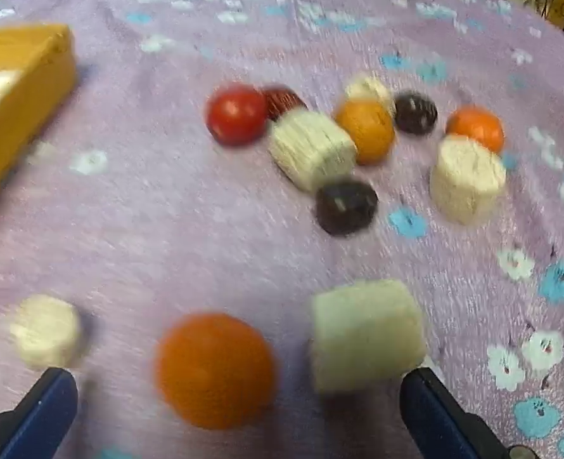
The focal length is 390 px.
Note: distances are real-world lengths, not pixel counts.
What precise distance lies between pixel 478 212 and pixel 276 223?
0.094m

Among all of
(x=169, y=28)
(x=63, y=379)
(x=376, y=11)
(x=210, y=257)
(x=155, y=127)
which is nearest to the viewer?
(x=63, y=379)

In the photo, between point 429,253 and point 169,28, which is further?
point 169,28

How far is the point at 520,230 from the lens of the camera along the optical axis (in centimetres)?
17.7

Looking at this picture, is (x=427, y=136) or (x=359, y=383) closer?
(x=359, y=383)

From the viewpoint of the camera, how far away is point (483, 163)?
163mm

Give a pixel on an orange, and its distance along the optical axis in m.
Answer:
(215, 369), 0.093 m

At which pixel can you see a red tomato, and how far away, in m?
[237, 115], 0.173 m

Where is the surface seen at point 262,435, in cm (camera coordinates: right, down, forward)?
(-0.5, 6.3, 10.8)

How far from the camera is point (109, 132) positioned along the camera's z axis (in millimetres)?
190

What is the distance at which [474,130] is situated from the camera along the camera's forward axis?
185mm

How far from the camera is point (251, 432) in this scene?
10.8 cm

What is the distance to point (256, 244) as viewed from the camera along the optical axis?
153mm

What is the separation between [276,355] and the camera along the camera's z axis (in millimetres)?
126

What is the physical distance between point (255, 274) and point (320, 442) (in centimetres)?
6.5

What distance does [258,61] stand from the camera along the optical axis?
24.3 centimetres

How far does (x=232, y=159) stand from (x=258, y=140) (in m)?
0.019

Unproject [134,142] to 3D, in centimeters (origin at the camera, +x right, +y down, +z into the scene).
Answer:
(-7.4, -4.5, 18.6)

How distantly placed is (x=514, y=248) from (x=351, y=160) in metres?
0.093
